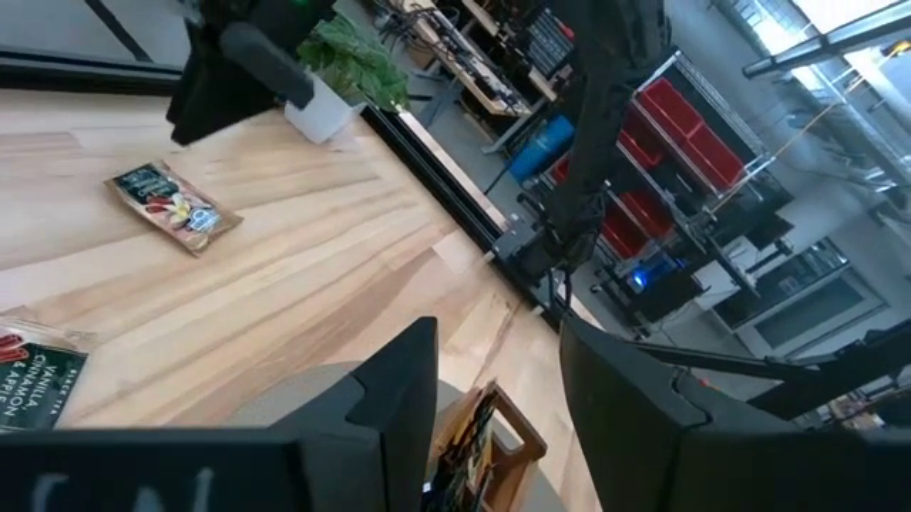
For someone facing the camera, would it be right to tell them the potted plant at x=356, y=76 is on their right compared to the brown tea packet at x=160, y=194? Format: JSON Answer: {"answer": "no"}
If this photo were turned upside down, which would then appear higher in it: the brown tea packet at x=160, y=194 or the potted plant at x=356, y=76? Format: JSON Answer: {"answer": "the brown tea packet"}
If y increases upward from the bottom of the image, is the y of the brown tea packet at x=160, y=194 minus the y of the potted plant at x=356, y=76 negative or positive? Format: JSON Answer: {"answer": "negative"}
Going left to right through the image, is the potted plant at x=356, y=76 the first of the potted plant at x=356, y=76 and the brown tea packet at x=160, y=194 you would count? Format: JSON Answer: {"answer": "no"}
Were the two exactly the same model, which would appear tinier in this gripper's view, the brown tea packet at x=160, y=194 or the potted plant at x=356, y=76? Format: JSON Answer: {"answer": "the potted plant"}
